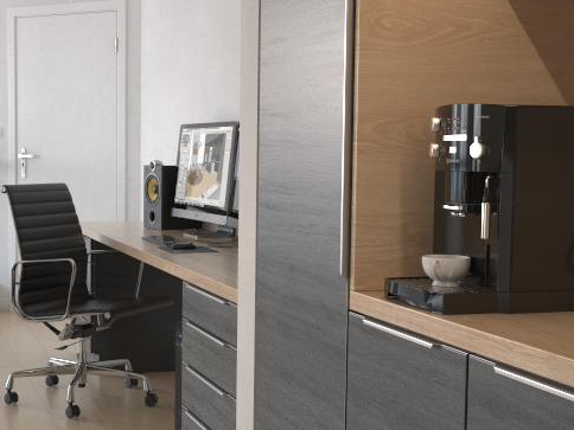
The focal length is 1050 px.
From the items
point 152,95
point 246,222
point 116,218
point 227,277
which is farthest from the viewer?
point 116,218

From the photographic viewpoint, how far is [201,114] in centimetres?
549

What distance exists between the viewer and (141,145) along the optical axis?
6.77m

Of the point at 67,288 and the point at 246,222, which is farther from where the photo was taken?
the point at 67,288

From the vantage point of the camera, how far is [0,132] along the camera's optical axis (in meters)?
7.25

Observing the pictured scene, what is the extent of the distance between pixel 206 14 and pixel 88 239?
1.30 meters

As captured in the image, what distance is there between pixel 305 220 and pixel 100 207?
4.58 meters

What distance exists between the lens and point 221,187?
4.72 meters

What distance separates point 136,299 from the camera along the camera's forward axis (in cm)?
475

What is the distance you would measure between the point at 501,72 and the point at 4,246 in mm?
5520

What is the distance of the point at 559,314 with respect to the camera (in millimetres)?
2027

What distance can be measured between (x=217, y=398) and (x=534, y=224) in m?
1.49

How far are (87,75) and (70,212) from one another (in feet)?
7.14

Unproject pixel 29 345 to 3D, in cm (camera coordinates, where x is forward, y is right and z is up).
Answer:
(608, -152, -77)

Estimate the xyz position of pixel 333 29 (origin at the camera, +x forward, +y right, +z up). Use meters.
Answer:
(2.38, 0.10, 0.42)

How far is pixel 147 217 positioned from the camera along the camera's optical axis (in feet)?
17.7

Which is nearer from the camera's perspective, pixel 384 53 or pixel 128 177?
pixel 384 53

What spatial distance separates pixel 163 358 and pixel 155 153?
59.1 inches

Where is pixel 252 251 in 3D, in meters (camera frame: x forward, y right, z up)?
(2.91, -0.10, -0.10)

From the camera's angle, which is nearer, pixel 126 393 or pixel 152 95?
pixel 126 393

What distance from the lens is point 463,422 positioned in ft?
6.14

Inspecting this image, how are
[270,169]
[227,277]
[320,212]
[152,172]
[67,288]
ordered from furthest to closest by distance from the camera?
[152,172], [67,288], [227,277], [270,169], [320,212]

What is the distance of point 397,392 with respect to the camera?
6.90ft
